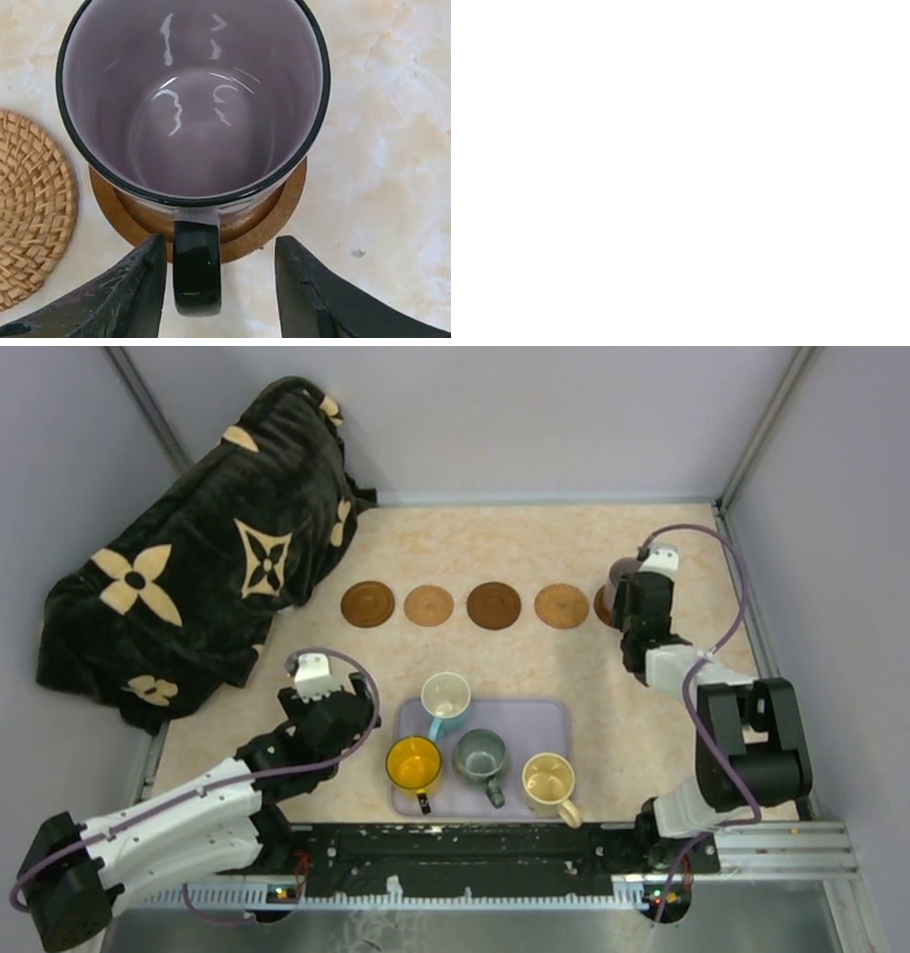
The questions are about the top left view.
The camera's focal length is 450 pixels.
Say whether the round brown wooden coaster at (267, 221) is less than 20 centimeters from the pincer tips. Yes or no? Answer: Yes.
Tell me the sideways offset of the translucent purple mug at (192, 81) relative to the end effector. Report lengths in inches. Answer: Left 0.5 inches.
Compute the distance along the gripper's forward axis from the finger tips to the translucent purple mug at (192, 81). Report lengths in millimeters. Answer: 85 millimeters.
